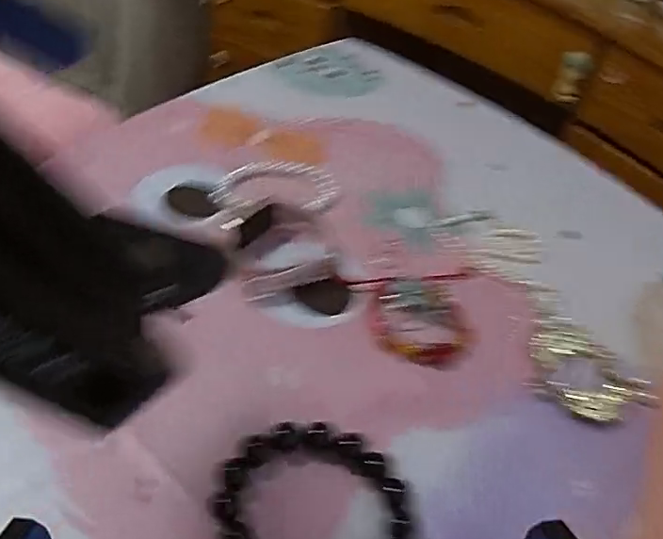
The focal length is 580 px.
<question>Please report the distance between the lens and the spot at pixel 653,333. I need it in centimeters. Answer in JSON.</question>
<answer>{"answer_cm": 37.2}</answer>
<question>From the camera, how far is the spot at pixel 272,213 (centimeters)? Answer in JSON.</question>
<answer>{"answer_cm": 36.2}</answer>
<question>Distance of the spot at pixel 279,230 from camera < 90 centimetres? Answer in JSON.</question>
<answer>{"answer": true}</answer>
<question>Depth order question: does the spot at pixel 165,397 come after the spot at pixel 629,403 going away from the camera? Answer in JSON.</question>
<answer>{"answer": false}</answer>
<question>How far back from the lens is the spot at pixel 293,268 (centimeters)? Answer in JSON.</question>
<answer>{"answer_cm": 34.5}</answer>
<question>What distance separates the spot at pixel 565,36 from the camera (centimeters)? Answer in JSON.</question>
<answer>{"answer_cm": 82.9}</answer>
<question>How far off is the spot at pixel 165,397 from the spot at pixel 653,333 (centimeters)? Answer in JSON.</question>
<answer>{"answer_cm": 33.4}</answer>
